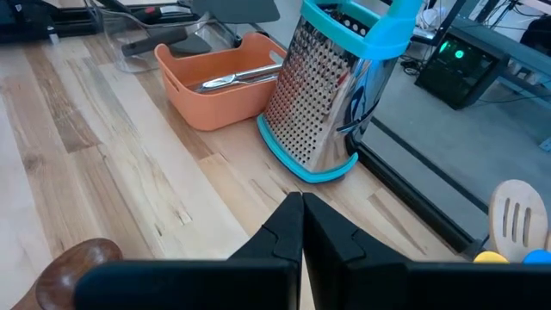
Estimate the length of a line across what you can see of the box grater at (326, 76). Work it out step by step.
True size: about 12.5 cm
Endpoints: (285, 60), (380, 97)
Size in the image = sqrt((380 - 285)^2 + (97 - 60)^2) = 102 px
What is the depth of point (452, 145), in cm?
209.4
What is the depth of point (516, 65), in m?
2.38
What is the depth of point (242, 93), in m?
0.39
